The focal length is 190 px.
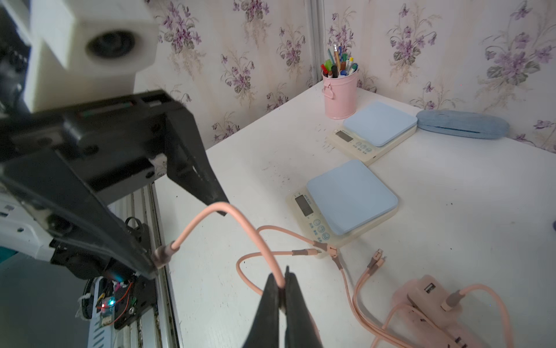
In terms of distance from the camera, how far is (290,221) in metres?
0.395

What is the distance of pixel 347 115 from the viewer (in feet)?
1.853

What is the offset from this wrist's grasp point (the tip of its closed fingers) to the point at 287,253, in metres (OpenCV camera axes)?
(0.014, 0.086, 0.258)

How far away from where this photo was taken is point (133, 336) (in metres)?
0.325

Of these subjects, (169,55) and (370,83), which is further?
(370,83)

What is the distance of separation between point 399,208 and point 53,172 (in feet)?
1.406

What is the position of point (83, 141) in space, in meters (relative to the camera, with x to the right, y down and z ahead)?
(-0.110, -0.016, 0.109)

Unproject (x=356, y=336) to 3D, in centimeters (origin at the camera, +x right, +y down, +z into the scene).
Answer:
(10.2, 20.5, 26.1)

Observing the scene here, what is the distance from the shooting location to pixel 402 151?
0.442 meters

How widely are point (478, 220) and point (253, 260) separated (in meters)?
0.382

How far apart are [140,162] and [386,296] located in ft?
1.122

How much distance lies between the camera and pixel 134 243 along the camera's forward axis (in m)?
0.105

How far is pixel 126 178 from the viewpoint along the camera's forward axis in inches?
5.90

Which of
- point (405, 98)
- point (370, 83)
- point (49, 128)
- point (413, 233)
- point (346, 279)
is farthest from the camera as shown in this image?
point (370, 83)

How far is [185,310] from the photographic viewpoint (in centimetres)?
33.4

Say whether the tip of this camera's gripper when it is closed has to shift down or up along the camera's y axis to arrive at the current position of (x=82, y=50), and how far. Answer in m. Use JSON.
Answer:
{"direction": "up", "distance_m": 0.096}

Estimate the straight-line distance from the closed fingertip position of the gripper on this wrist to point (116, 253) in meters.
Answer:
0.098

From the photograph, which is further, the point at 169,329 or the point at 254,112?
the point at 254,112

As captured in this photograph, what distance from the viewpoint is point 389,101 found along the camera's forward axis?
57.1 centimetres

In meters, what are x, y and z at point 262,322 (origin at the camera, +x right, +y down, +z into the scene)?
(-0.006, 0.047, 0.065)

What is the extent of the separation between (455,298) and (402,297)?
68 millimetres

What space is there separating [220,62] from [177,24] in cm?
13.4

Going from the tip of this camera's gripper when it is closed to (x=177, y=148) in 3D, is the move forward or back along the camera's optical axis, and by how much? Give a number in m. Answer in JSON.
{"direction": "forward", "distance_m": 0.058}

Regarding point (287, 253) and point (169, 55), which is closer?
point (287, 253)

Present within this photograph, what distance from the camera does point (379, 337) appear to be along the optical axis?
249 mm

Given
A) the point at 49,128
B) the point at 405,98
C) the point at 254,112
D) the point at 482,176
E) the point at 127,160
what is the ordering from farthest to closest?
the point at 254,112
the point at 405,98
the point at 482,176
the point at 127,160
the point at 49,128

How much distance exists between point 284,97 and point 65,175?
74.9cm
